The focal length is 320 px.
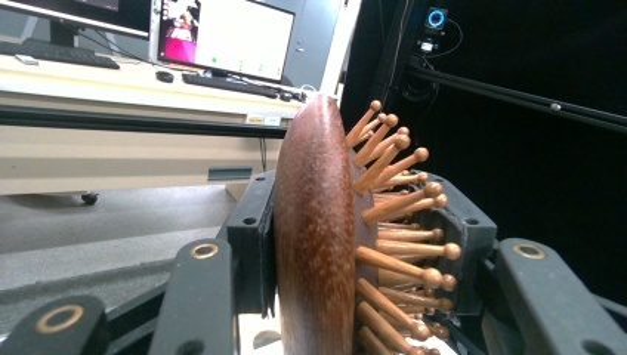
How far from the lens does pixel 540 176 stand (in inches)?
40.51

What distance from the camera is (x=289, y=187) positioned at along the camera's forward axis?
0.079 metres

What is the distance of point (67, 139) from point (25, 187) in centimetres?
21.8

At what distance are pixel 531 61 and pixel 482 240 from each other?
1.214 m

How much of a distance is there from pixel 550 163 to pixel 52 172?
5.440ft

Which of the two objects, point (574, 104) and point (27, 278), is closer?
point (574, 104)

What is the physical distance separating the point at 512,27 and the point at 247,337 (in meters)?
1.241

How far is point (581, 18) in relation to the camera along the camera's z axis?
36.70 inches

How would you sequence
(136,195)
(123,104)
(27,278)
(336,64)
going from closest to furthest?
1. (123,104)
2. (27,278)
3. (136,195)
4. (336,64)

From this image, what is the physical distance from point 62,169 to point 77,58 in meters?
0.415

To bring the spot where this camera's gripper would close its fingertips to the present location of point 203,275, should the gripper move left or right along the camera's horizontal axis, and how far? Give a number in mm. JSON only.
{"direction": "left", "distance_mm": 32}

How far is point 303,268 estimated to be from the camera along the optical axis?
7.1 cm

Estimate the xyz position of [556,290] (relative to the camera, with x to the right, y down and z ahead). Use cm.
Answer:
(4.6, 2.2, 6.1)

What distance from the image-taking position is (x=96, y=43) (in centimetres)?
138.4

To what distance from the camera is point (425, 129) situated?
1396 mm

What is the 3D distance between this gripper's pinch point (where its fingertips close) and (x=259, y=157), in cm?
144.9

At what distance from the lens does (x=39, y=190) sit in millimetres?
1116

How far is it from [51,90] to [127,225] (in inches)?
30.50

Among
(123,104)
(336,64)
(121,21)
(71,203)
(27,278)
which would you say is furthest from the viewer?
(336,64)

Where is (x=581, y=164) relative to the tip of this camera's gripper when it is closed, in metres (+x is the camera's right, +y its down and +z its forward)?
(0.772, -0.045, 0.816)

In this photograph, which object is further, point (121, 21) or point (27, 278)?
point (121, 21)

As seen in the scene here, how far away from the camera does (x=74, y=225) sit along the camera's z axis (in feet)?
4.762

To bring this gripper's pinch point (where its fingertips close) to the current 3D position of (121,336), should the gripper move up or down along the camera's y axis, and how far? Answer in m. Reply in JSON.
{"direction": "down", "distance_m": 0.025}

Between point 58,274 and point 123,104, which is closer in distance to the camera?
point 123,104

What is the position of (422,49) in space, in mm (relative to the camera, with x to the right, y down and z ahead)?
(437, -519, 1294)

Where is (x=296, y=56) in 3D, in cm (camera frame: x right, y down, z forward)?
(-25.1, -171.7, 455.7)

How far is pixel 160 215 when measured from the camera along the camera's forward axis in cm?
168.0
